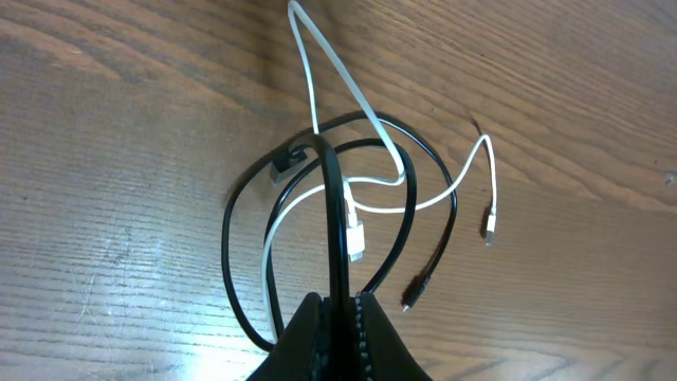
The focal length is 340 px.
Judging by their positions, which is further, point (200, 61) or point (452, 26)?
point (452, 26)

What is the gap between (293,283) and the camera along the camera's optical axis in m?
0.260

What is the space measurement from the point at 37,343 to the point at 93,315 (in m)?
0.032

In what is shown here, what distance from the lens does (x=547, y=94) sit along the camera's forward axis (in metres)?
0.322

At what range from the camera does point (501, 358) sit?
1.136ft

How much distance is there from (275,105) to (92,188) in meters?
0.125

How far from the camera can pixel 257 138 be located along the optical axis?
0.237 meters

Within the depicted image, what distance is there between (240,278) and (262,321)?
38 mm

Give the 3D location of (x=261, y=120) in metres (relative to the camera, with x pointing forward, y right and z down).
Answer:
(0.237, -0.055, -0.049)

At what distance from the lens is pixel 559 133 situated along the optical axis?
1.094ft

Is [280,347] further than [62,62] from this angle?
No

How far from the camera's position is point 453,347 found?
0.323 meters

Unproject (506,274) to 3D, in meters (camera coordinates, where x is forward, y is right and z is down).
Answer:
(0.333, 0.160, 0.081)

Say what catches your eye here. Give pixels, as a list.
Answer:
- tangled black cable (337, 201)

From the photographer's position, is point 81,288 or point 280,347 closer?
point 280,347

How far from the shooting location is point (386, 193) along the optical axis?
277mm

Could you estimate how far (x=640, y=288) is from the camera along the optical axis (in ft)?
1.350

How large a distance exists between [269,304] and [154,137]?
14.0 centimetres
